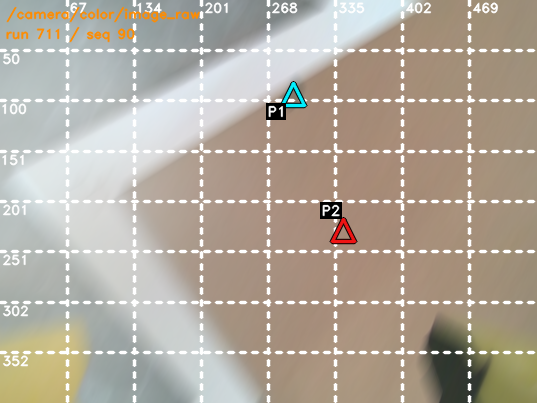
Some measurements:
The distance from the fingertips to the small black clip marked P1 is 96 millimeters.
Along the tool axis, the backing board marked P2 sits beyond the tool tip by 77 millimeters.
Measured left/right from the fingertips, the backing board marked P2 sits 42 millimeters right.
